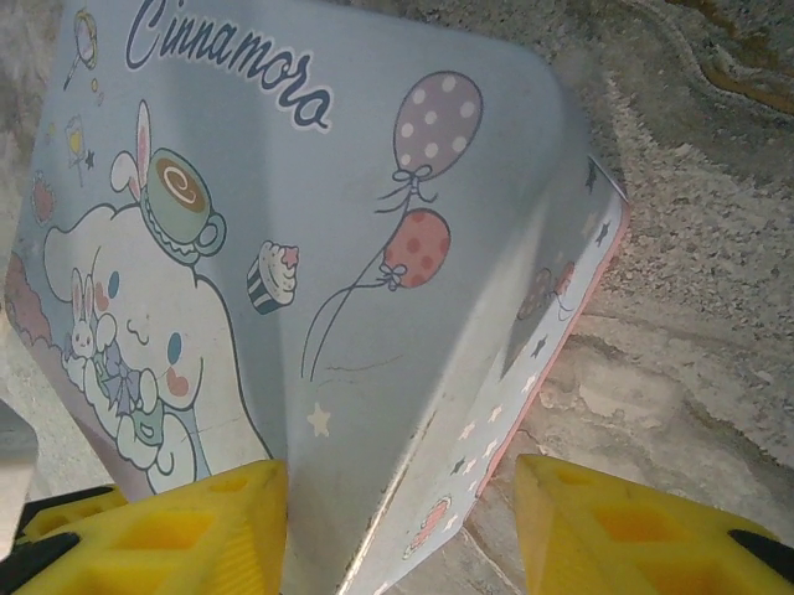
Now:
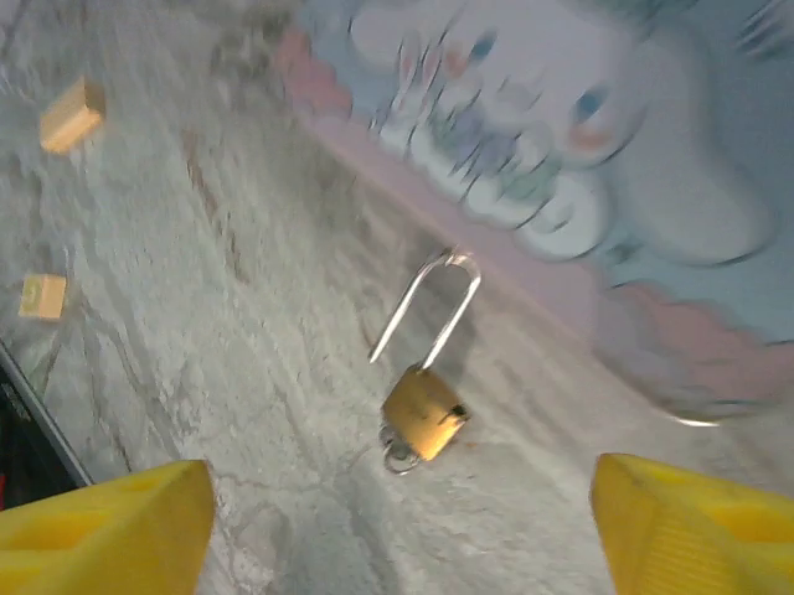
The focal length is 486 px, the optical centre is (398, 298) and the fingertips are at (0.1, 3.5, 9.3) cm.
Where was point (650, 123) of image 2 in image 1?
[207, 369]
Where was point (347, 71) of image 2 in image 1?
[46, 301]
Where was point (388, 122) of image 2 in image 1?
[71, 354]
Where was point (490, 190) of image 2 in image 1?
[130, 429]
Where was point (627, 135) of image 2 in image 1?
[197, 383]
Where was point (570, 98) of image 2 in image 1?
[164, 342]
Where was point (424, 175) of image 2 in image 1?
[96, 411]
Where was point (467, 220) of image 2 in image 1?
[122, 459]
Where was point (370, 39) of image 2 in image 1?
[55, 271]
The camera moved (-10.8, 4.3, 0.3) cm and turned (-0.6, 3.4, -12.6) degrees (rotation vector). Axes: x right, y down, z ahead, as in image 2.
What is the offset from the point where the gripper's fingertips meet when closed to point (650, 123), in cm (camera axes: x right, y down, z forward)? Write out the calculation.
In image 1: (207, 369)
Lens distortion: small
Without the rotation = (207, 369) rotated by (0.6, -3.4, 12.6) degrees = (163, 318)
Shift in x = 163 - 650 = -487 px
Pixels from centre = 163 - 398 = -235 px
Depth = (focal length * move right - pixels from centre * move ahead) / shift = (486 * (-10.8) - (-235) * 0.3) / (-487) = (-5248.8 - (-70.5)) / (-487) = -5178.3 / (-487) = 10.6 cm
Right of the camera = (x - centre x) * depth / focal length = (650 - 398) * 10.6 / 486 = 5.5 cm
Down from the camera = (y - centre y) * depth / focal length = (123 - 298) * 10.6 / 486 = -3.8 cm
From the fingertips = (right, down, depth) - fingertips = (5.5, -3.8, 10.6) - (0.1, 3.5, 9.3) = (5.4, -7.3, 1.3) cm
Between the fingers? no
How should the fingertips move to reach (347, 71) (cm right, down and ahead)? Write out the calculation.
In image 1: (46, 301)
Lens distortion: small
Without the rotation = (46, 301) rotated by (0.6, -3.4, 12.6) degrees = (9, 212)
Shift in x = 9 - 347 = -338 px
Pixels from centre = 9 - 398 = -389 px
Depth = (focal length * move right - pixels from centre * move ahead) / shift = (486 * (-10.8) - (-389) * 0.3) / (-338) = (-5248.8 - (-116.7)) / (-338) = -5132.1 / (-338) = 15.2 cm
Right of the camera = (x - centre x) * depth / focal length = (347 - 398) * 15.2 / 486 = -1.6 cm
Down from the camera = (y - centre y) * depth / focal length = (71 - 298) * 15.2 / 486 = -7.1 cm
From the fingertips = (right, down, depth) - fingertips = (-1.6, -7.1, 15.2) - (0.1, 3.5, 9.3) = (-1.7, -10.6, 5.9) cm
Between the fingers? no
